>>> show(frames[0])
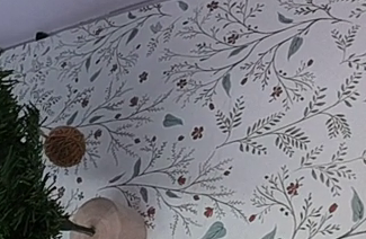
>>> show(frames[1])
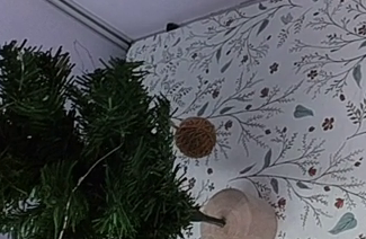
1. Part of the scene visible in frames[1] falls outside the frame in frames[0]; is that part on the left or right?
Left.
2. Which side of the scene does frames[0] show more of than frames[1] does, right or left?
Right.
